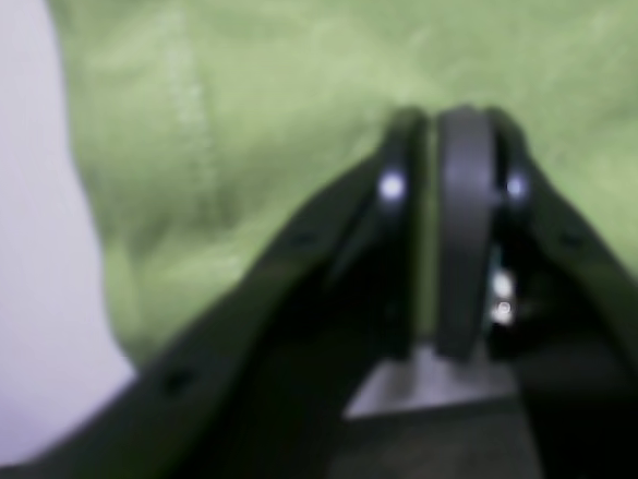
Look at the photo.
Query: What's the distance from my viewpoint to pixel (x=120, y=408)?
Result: 6.5 centimeters
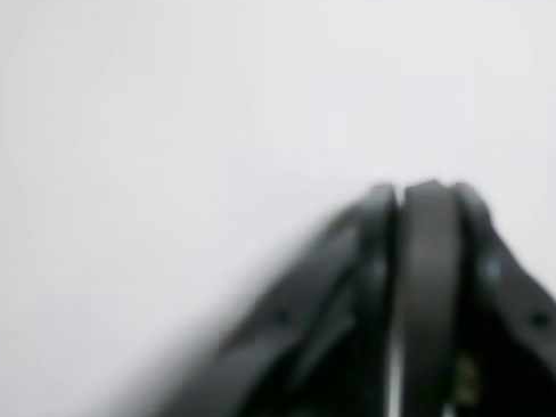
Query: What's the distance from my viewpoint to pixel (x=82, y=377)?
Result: 12.2 centimeters
